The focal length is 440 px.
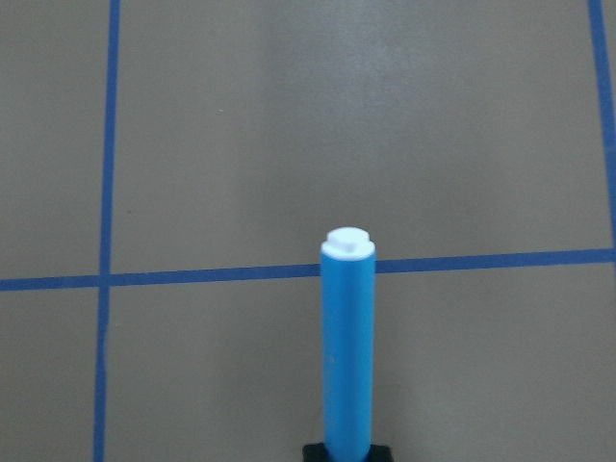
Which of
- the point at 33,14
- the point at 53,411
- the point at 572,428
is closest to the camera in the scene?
the point at 572,428

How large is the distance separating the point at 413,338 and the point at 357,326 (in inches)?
8.32

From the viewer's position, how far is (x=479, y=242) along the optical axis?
1.104ft

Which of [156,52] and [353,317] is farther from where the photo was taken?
[156,52]

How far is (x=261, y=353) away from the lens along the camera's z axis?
0.35 metres

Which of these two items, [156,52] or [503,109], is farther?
[156,52]

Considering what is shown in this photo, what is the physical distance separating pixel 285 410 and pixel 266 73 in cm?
27.4

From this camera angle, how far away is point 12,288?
0.38 meters

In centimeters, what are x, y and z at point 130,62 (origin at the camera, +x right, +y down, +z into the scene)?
(-15.8, -14.9, 39.3)

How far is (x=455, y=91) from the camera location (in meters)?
0.35

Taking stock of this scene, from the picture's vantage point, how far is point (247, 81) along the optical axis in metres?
0.38

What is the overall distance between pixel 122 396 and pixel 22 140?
244 mm

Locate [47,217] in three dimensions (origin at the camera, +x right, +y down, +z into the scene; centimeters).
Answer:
(-22.7, -1.1, 38.6)

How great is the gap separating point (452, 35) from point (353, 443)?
0.32 meters

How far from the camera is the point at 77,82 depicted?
398 mm

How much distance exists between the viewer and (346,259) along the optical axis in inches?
5.30

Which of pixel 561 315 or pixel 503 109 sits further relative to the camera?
pixel 503 109

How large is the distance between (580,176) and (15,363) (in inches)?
18.87

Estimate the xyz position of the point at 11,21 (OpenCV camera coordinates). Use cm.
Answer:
(-28.0, -19.6, 41.5)

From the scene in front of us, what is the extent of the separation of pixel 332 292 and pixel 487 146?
0.845ft

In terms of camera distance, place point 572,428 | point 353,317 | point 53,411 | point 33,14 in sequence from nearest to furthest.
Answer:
point 353,317 < point 572,428 < point 53,411 < point 33,14

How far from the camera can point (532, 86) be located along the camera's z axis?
0.34 metres

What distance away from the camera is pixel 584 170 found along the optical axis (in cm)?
33.2
